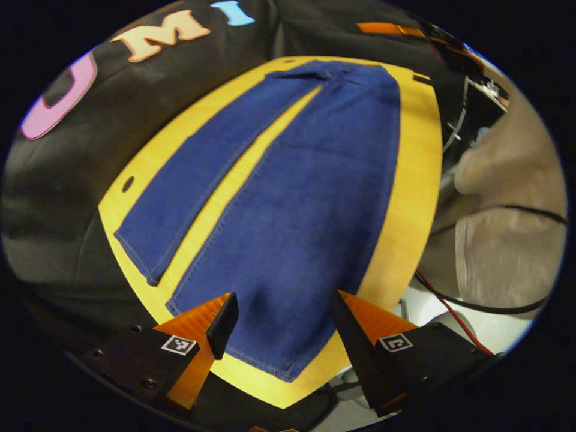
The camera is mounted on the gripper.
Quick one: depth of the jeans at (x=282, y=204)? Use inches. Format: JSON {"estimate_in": 9.0}
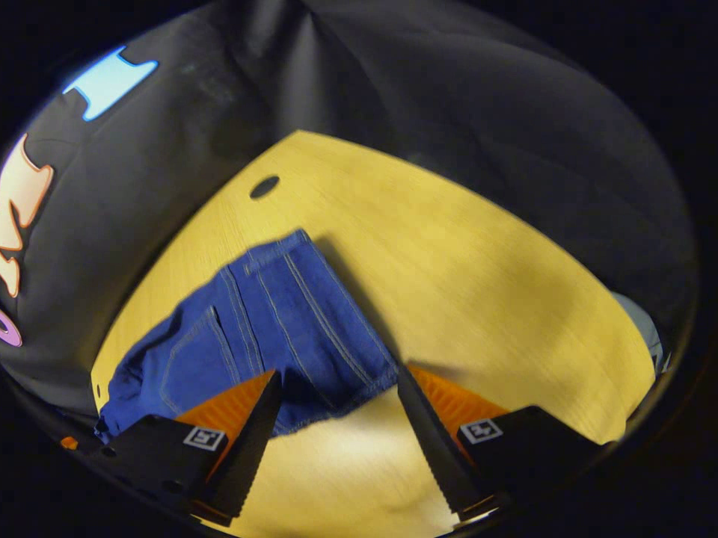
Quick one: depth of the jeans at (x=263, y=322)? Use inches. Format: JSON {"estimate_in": 6.5}
